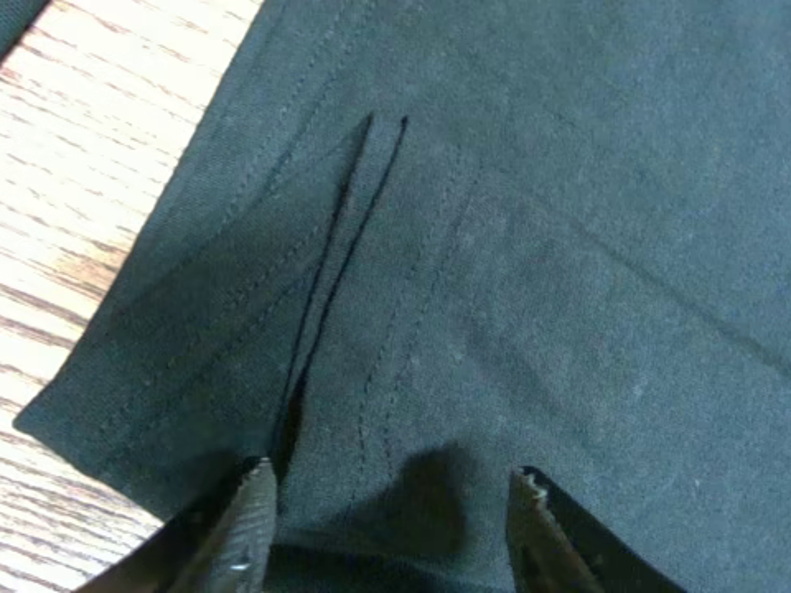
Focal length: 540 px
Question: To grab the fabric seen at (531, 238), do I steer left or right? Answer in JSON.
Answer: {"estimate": "right"}

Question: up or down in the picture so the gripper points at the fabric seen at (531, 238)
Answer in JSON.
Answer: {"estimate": "up"}

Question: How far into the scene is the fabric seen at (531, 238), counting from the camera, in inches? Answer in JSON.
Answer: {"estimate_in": 5.3}

